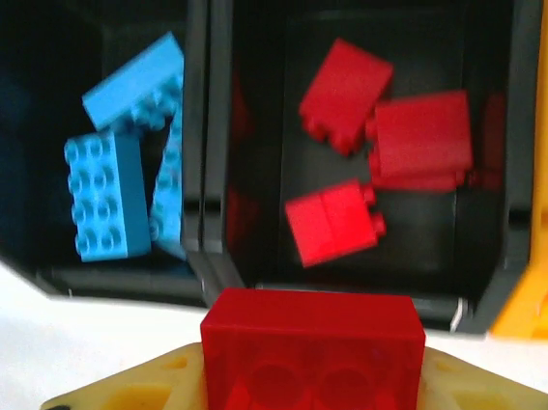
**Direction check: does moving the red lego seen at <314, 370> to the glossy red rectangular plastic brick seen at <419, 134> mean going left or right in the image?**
right

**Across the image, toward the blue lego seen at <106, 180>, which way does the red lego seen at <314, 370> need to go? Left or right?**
left

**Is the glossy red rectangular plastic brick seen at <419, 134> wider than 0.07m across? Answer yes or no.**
No.

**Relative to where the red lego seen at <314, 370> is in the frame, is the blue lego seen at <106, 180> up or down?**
up

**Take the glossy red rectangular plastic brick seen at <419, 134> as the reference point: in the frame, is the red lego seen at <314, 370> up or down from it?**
down

